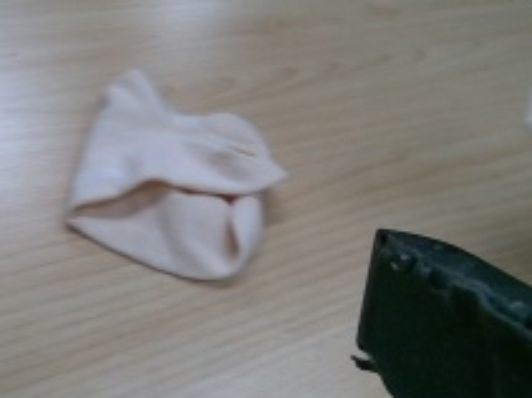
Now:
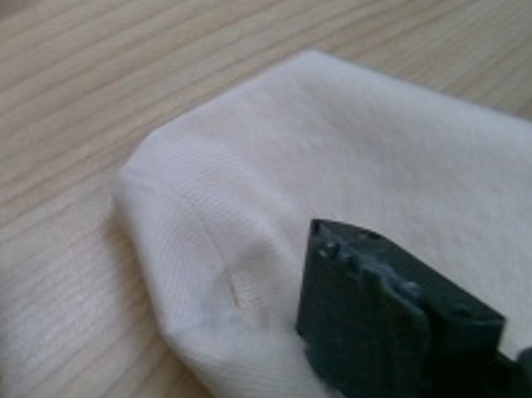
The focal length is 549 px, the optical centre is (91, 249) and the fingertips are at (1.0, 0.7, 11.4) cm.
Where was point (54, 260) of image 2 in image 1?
[320, 369]
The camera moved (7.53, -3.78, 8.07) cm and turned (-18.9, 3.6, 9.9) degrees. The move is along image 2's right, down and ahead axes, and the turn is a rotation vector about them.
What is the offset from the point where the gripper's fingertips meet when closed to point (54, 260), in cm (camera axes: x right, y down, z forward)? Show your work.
Match in image 1: (320, 369)
Lens distortion: small
Corrected for the turn = (320, 369) rotated by (18.9, -3.6, -9.9) degrees = (280, 149)
Disparity in x = 280 - 54 = 226 px
Pixels from centre = 280 - 91 = 189 px
Depth = (focal length * move right - pixels from centre * move ahead) / disparity = (549 * 7.53 - 189 * 8.07) / 226 = (4133.97 - 1525.23) / 226 = 2608.74 / 226 = 11.5 cm
Right of the camera = (x - centre x) * depth / focal length = (54 - 91) * 11.5 / 549 = -0.8 cm
Down from the camera = (y - centre y) * depth / focal length = (260 - 249) * 11.5 / 549 = 0.2 cm
Offset = (right, down, depth) - fingertips = (-0.8, 0.2, 11.5) - (1.0, 0.7, 11.4) = (-1.8, -0.5, 0.1) cm
Is that point where the fingertips would close? yes
